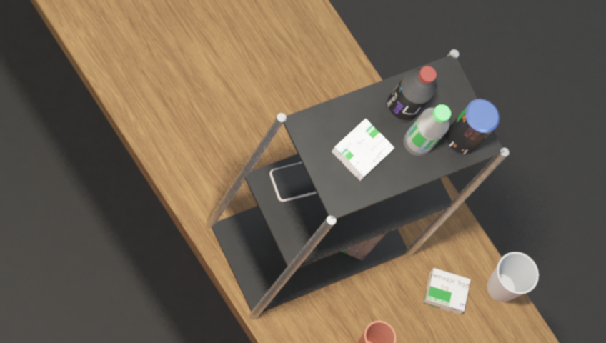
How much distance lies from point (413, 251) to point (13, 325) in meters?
1.02

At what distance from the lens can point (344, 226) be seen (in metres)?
4.43

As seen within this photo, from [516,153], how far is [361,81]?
887 millimetres

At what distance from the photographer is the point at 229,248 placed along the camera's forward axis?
468.5cm

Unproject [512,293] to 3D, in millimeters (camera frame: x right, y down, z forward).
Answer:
(442, 257, 4715)

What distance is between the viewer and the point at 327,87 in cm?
488.1

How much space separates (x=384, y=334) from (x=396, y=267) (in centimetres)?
19.1

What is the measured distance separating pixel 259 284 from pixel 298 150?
616 millimetres

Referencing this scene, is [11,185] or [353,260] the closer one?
[353,260]

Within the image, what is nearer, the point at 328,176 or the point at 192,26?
the point at 328,176

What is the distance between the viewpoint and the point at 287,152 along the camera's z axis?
15.756ft

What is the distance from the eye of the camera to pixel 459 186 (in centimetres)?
560.4

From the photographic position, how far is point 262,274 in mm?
4683

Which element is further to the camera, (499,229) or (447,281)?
(499,229)

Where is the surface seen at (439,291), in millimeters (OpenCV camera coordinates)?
(289, 256, 4749)

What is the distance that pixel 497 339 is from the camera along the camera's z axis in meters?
4.78

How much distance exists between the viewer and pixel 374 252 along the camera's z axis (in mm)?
4766
